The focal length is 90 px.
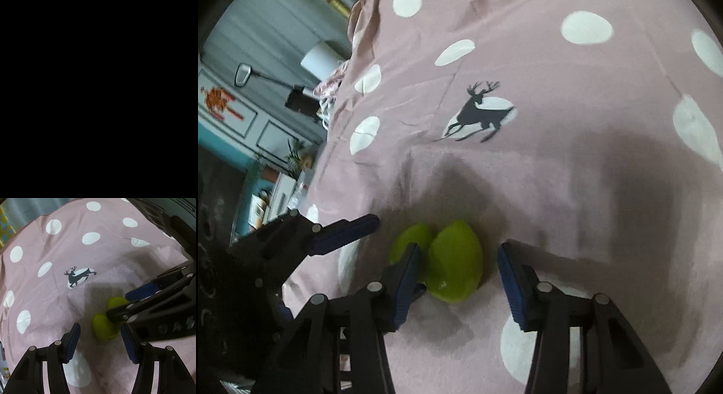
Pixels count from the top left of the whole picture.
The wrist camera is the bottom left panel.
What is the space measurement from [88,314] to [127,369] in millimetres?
107

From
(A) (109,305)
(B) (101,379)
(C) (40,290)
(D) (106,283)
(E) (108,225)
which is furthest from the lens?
(E) (108,225)

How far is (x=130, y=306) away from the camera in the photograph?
83mm

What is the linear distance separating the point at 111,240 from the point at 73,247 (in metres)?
0.136

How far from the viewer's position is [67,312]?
0.467 ft

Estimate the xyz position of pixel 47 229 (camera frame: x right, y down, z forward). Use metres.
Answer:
(-0.197, -0.260, 0.253)

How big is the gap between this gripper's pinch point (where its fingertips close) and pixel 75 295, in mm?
65

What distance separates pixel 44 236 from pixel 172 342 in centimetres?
47.7

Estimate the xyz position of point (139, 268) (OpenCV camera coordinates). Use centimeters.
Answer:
(7.9, -5.4, 16.0)

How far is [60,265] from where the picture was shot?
0.268 metres

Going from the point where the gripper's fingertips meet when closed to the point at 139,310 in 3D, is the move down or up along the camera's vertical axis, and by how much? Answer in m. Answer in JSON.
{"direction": "up", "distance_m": 0.030}

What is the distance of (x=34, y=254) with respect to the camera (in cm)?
28.0

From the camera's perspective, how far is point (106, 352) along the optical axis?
116mm

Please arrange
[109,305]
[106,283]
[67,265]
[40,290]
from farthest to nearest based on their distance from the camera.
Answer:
[67,265], [40,290], [106,283], [109,305]

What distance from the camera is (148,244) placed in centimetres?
18.6

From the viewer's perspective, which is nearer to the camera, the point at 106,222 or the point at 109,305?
the point at 109,305

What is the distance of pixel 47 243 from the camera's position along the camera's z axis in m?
0.282

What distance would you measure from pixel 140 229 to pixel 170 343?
1.291 feet

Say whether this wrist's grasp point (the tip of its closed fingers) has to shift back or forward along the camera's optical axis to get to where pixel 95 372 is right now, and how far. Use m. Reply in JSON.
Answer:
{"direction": "back", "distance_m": 0.041}

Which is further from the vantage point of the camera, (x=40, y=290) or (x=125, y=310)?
(x=40, y=290)

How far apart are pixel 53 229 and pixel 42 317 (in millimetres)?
324

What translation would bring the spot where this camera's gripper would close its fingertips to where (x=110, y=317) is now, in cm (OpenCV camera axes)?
(1.2, -1.5, -1.4)

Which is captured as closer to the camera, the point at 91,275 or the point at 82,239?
the point at 91,275

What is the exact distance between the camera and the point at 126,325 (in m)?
0.095

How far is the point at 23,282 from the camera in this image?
277 millimetres

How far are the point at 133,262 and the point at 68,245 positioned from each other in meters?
0.263

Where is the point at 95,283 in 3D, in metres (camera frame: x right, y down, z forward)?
(-0.004, -0.021, 0.158)
